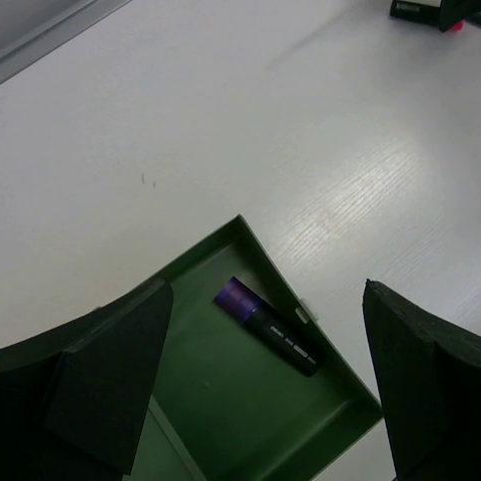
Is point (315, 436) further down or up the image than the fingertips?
Down.
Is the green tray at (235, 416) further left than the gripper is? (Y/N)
Y.
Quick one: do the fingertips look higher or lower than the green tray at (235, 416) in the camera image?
Higher.
